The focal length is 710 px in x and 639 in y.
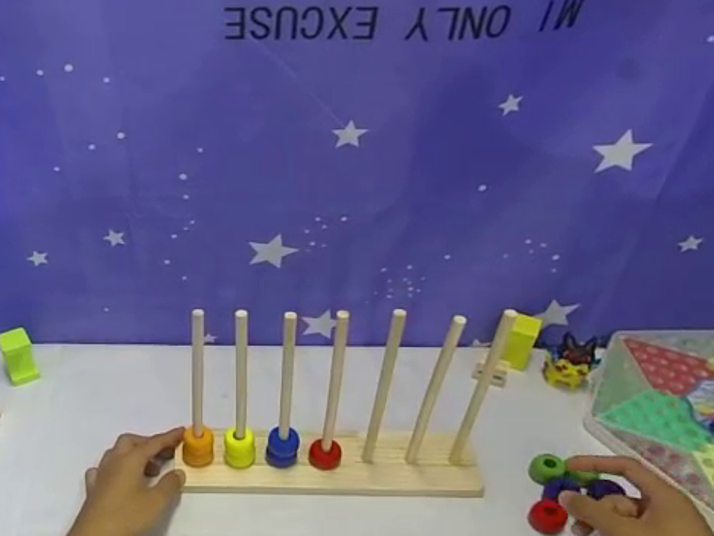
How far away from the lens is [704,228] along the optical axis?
0.783m

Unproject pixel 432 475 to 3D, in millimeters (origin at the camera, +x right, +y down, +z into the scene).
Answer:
(65, 209, 673)

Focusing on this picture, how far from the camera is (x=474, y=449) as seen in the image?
2.332 feet

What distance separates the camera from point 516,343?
2.526ft

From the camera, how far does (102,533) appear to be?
512mm

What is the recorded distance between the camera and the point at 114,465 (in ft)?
1.890

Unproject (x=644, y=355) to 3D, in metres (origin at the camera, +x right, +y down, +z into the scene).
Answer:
(0.290, 0.103, 0.838)

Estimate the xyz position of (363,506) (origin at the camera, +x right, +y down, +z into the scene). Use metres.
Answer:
(0.005, 0.232, 0.637)

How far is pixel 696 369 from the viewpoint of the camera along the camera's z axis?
2.721ft

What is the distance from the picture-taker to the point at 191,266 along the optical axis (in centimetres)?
69.3

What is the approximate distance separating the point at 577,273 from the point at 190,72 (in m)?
0.458

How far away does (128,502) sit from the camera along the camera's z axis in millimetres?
539

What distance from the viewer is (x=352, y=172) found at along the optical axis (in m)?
0.645
